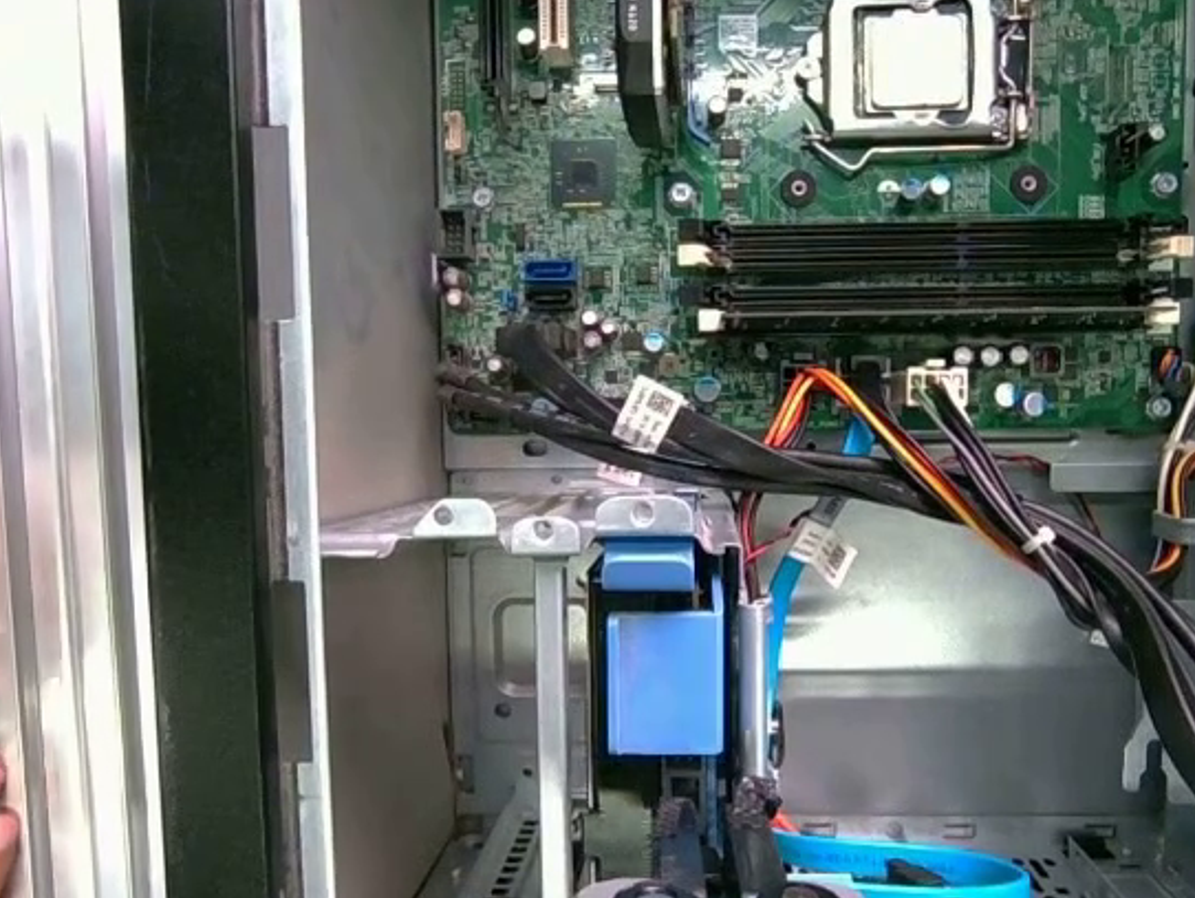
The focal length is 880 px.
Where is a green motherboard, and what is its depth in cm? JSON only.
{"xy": [543, 168], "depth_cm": 29.2}
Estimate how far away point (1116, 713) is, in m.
0.31
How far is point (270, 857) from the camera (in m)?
0.15
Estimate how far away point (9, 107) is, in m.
0.32
